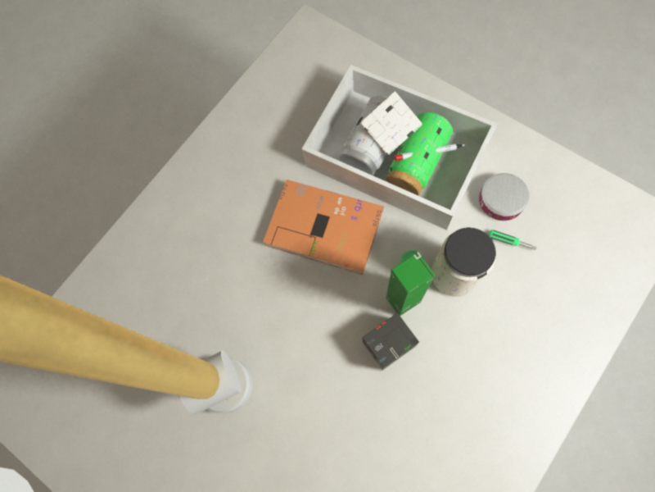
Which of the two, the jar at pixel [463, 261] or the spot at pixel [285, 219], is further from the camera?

spot at pixel [285, 219]

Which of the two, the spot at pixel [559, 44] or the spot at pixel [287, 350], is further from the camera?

spot at pixel [559, 44]

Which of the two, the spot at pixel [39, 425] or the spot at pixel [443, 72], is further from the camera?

spot at pixel [443, 72]

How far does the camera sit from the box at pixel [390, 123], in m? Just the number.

0.937

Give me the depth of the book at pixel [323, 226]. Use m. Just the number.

0.967

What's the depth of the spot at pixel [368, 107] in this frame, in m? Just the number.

0.980

